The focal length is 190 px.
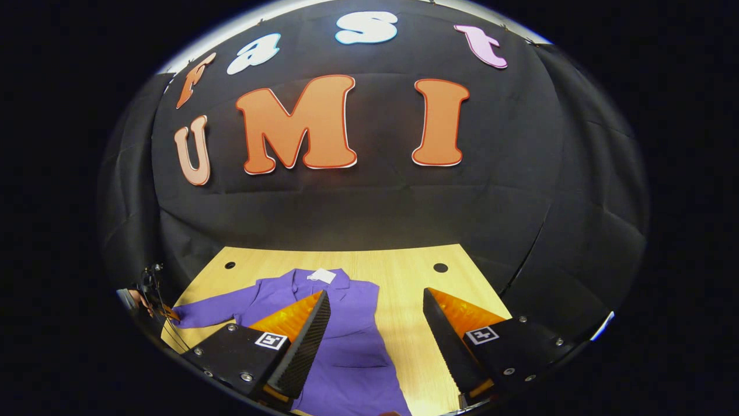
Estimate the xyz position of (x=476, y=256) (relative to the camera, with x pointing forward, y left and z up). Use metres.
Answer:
(0.751, -0.498, -0.252)

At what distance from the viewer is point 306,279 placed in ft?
1.86

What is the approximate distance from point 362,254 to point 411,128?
0.55 meters

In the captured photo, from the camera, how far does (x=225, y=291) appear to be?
458mm

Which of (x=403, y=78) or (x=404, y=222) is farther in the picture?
(x=404, y=222)

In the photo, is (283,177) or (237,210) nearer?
(283,177)

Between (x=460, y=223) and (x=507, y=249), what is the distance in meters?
0.32

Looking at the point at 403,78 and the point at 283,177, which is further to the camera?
the point at 283,177

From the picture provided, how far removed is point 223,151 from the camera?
45.6cm

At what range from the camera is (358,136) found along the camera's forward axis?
46.6 centimetres

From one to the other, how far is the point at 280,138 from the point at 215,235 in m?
0.64

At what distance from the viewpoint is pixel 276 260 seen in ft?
2.22

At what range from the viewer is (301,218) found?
631mm

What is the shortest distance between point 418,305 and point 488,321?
1.497ft

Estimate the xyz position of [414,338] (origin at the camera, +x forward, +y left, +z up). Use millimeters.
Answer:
(346, -110, -355)

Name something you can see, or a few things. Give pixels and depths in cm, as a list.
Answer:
- white label (321, 276): 58.1 cm
- purple garment (351, 355): 29.2 cm

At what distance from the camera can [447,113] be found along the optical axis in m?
0.43

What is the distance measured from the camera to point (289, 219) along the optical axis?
0.63 meters
